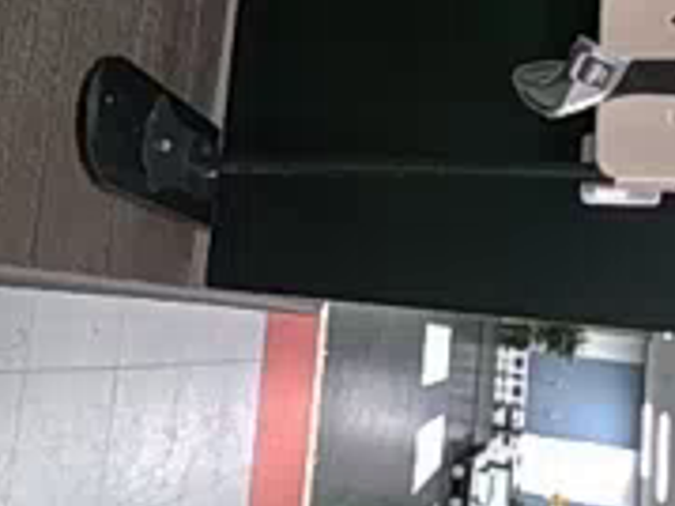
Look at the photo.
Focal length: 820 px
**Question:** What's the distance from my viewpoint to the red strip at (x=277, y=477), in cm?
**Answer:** 293.4 cm

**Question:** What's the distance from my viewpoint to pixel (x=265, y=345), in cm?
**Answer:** 294.7 cm

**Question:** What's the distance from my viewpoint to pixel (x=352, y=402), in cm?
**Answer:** 329.0 cm

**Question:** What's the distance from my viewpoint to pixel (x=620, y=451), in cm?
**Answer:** 541.3 cm

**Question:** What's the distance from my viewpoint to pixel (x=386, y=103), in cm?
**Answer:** 57.0 cm

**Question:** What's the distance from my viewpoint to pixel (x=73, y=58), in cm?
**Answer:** 41.5 cm

